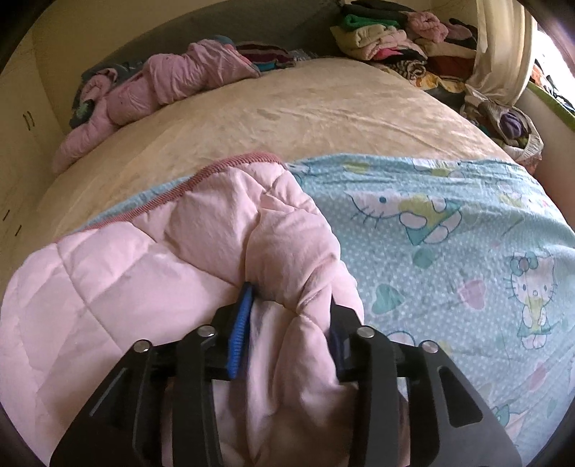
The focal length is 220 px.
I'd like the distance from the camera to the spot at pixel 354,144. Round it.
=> 30 cm
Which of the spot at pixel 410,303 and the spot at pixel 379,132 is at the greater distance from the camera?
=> the spot at pixel 379,132
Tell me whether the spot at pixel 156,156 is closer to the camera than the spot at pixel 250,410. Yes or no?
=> no
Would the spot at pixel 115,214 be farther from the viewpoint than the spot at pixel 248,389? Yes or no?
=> yes
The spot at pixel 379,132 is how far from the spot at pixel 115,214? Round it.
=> 42 cm
